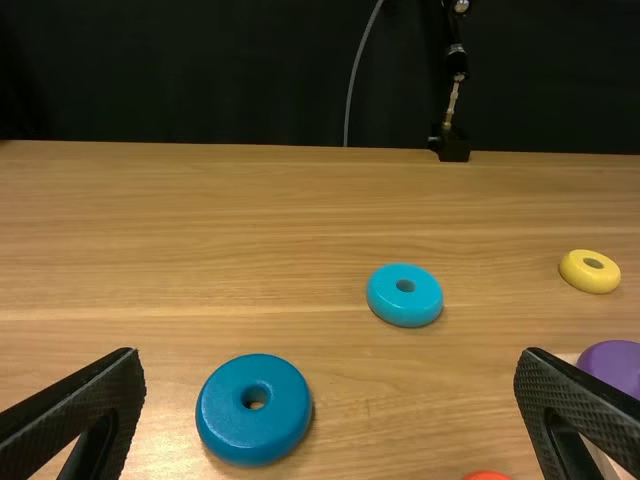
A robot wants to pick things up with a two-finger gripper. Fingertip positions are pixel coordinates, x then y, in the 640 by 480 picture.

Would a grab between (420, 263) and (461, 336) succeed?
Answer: No

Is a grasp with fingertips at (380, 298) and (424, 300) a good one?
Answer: No

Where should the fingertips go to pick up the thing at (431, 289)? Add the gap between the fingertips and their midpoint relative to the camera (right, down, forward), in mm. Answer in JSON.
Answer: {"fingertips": [[354, 287], [454, 314]], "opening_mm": 83, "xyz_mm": [66, 52, 323]}

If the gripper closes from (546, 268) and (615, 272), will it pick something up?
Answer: Yes

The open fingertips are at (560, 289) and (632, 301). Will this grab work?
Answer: No

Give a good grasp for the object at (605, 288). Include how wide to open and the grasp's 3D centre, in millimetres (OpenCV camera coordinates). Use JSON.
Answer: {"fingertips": [[547, 259], [628, 295]], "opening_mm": 70, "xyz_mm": [248, 36, 366]}

